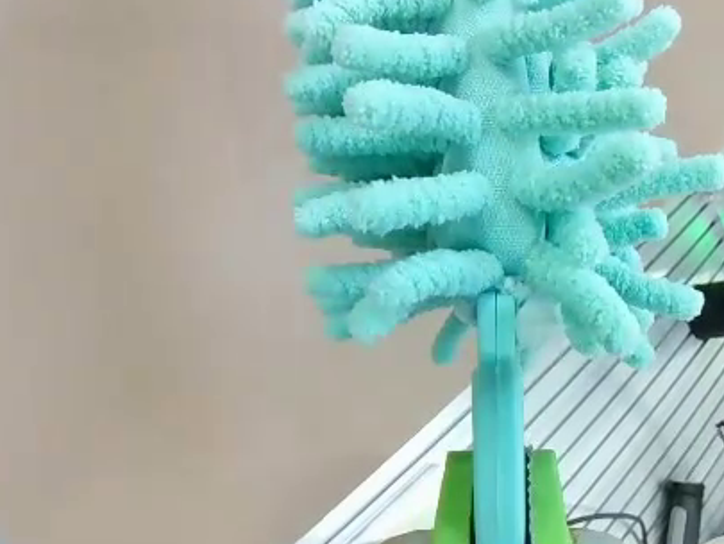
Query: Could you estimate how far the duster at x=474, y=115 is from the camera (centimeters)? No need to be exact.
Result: 12 centimeters
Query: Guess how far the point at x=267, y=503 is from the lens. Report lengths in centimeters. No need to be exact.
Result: 39 centimeters
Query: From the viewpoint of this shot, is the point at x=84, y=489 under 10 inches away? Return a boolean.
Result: False
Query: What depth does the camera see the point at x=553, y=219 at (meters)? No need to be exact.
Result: 0.12 meters
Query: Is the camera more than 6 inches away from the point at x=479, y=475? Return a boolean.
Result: False
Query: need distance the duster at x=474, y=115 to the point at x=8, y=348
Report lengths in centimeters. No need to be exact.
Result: 33 centimeters
